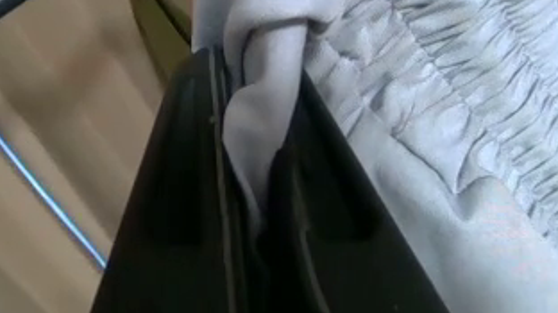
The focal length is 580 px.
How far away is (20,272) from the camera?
787mm

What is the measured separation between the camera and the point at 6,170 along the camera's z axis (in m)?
0.704

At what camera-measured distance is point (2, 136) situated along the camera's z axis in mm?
682

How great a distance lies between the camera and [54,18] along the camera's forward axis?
0.651 metres

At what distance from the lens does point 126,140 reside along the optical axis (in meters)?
0.813
